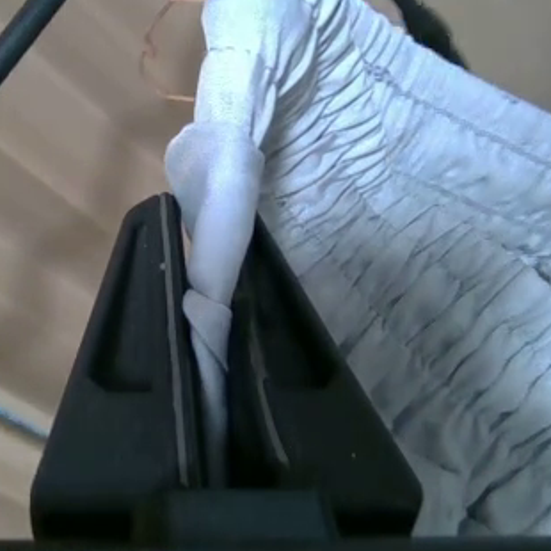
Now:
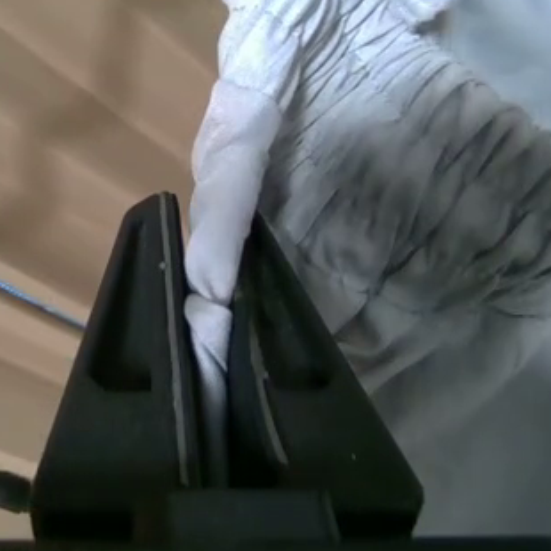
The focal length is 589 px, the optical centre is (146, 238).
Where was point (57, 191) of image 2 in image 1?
[50, 310]
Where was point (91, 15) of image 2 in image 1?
[90, 144]
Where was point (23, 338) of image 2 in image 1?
[8, 462]
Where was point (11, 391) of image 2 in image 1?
out of view
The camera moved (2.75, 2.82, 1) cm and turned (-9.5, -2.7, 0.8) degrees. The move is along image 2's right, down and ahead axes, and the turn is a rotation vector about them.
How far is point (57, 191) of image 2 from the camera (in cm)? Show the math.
Match in image 1: (50, 310)
Lens distortion: small
Corrected for the turn = (50, 310) rotated by (9.5, 2.7, -0.8) degrees = (79, 213)
Shift in x = 79 - 57 = 22 px
Pixels from centre = 79 - 146 = -67 px
Depth = (focal length * move right - pixels from centre * move ahead) / shift = (589 * 2.75 - (-67) * 1) / 22 = (1619.75 - (-67)) / 22 = 1686.75 / 22 = 76.7 cm
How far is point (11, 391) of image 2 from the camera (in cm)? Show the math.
Match in image 1: out of view, so can't triangulate
Depth by eye ≈ 85.7 cm
